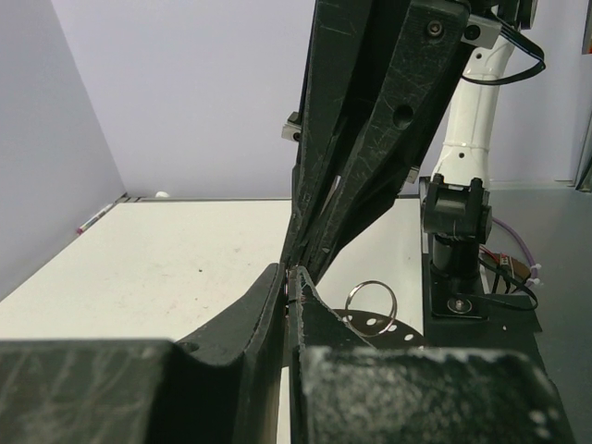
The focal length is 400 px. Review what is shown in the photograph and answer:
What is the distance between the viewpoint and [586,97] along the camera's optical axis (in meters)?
0.689

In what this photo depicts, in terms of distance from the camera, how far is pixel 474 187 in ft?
1.561

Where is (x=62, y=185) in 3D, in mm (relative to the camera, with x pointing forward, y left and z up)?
(870, 506, 79)

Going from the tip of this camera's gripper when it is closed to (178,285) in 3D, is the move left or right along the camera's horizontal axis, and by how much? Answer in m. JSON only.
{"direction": "left", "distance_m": 0.190}

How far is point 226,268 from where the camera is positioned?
2.243 ft

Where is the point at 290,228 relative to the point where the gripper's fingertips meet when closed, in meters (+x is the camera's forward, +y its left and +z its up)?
(0.026, -0.001, 0.016)

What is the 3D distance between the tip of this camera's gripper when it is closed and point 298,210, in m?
0.033

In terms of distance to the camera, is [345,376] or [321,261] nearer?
[345,376]

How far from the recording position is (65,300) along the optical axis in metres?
0.675

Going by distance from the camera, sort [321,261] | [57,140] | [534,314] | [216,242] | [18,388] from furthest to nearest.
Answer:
[57,140] > [216,242] > [534,314] > [321,261] > [18,388]

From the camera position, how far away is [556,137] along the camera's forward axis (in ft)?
2.413

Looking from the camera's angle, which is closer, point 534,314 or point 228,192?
point 534,314

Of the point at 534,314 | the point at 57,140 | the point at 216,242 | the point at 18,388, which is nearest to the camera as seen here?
the point at 18,388

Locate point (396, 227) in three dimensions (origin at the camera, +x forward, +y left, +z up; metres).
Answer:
(0.714, -0.180, -0.009)

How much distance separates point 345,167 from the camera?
172 millimetres

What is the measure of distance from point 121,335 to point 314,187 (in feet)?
1.705

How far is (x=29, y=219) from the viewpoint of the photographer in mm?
794

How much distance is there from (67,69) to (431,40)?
94.6cm

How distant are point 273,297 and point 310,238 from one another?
0.065 meters

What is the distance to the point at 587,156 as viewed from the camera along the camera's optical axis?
704 mm

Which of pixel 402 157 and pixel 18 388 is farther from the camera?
pixel 402 157

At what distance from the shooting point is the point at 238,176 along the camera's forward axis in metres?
0.949

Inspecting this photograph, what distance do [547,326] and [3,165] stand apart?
917 millimetres

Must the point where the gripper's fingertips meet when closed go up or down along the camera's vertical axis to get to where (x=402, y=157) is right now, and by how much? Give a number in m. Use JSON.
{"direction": "up", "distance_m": 0.049}

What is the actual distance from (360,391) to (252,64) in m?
0.845

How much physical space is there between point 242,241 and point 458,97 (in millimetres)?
441

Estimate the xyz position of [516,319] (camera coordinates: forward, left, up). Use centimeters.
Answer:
(49.5, -27.8, -12.3)
